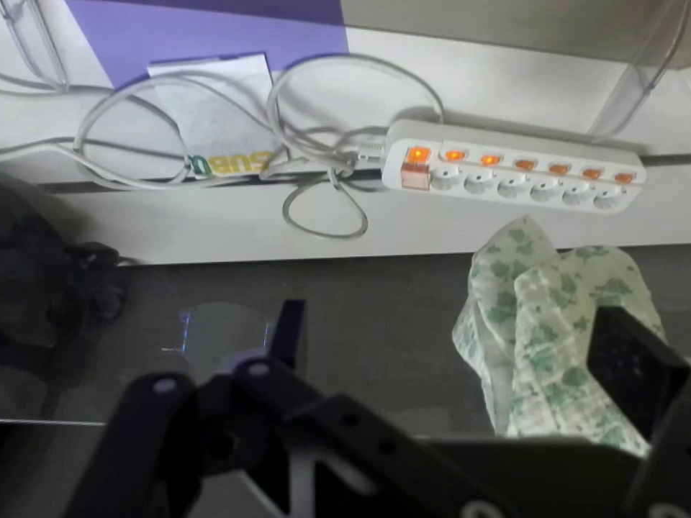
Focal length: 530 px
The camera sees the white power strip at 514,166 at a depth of 24.0 in.
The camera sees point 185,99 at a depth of 22.9 in.
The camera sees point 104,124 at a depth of 24.2 in.
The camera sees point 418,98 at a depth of 23.0 in.
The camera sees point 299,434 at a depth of 3.6 in.
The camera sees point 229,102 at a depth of 22.7 in.
